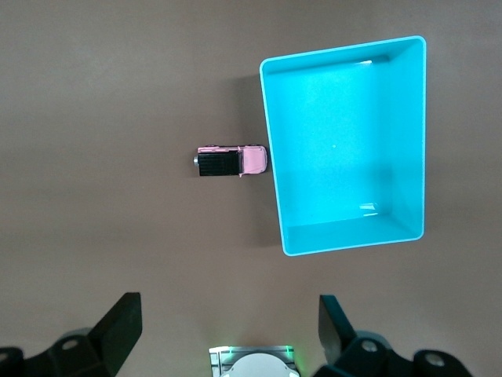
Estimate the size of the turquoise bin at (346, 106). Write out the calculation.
Real span ≈ 31.4 cm
Edges: (341, 47), (367, 245)
Apparent span = √((367 - 341)² + (245 - 47)²) = 200 px
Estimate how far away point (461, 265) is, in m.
0.629
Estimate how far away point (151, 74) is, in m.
0.532
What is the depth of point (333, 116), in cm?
55.3
